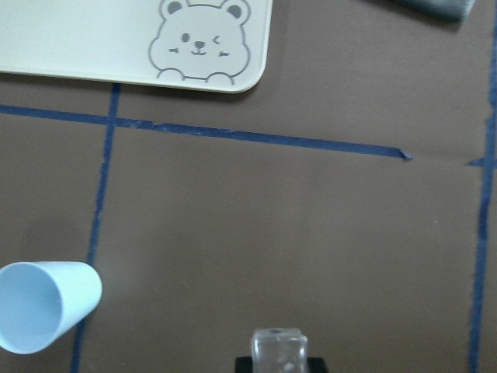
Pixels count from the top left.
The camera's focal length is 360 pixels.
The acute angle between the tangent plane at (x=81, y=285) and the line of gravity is 7 degrees.
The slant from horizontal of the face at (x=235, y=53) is 0 degrees.
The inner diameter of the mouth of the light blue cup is 70 mm.
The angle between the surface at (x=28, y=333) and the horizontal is 83 degrees.
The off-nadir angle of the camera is 7 degrees.
